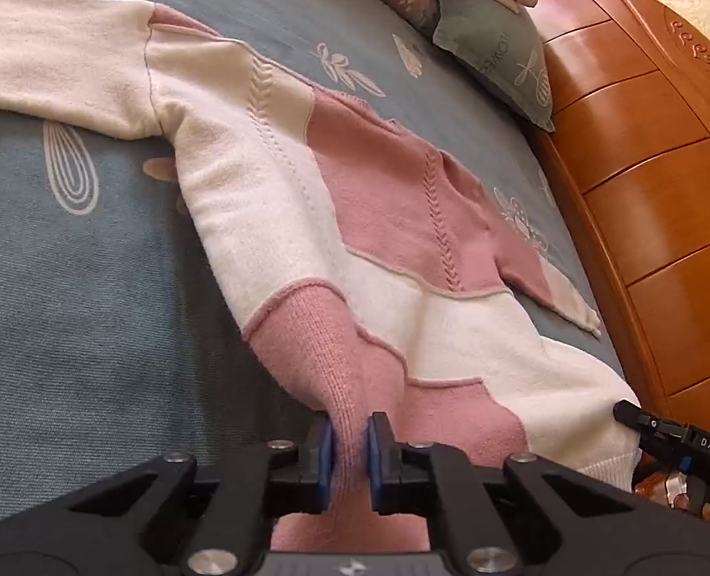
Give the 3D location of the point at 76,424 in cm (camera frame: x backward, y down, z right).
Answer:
(-18.7, 6.2, -13.0)

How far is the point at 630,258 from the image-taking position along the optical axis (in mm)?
940

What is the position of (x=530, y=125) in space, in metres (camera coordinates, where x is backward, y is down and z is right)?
(-1.176, -0.447, 0.476)

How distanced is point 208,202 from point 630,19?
1.496 m

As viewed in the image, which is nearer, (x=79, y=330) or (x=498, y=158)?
(x=79, y=330)

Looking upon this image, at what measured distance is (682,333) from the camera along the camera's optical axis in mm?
820

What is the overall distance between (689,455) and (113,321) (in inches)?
17.17

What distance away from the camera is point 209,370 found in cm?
25.3

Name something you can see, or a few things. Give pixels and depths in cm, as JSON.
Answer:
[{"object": "wooden headboard", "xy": [705, 188], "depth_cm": 86.4}, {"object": "grey pillow", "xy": [503, 54], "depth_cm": 97.0}, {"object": "blue patterned bedsheet", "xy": [7, 277], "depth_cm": 18.7}]

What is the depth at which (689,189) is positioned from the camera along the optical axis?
0.885 meters

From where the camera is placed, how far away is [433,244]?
1.609 ft

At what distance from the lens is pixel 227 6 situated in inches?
17.81

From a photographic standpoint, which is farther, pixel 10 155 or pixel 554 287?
pixel 554 287

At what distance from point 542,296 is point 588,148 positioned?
64.6 centimetres

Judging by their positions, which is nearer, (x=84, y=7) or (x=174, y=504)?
(x=174, y=504)

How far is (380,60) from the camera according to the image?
0.687 metres

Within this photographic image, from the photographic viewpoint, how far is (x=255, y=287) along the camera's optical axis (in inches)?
7.58
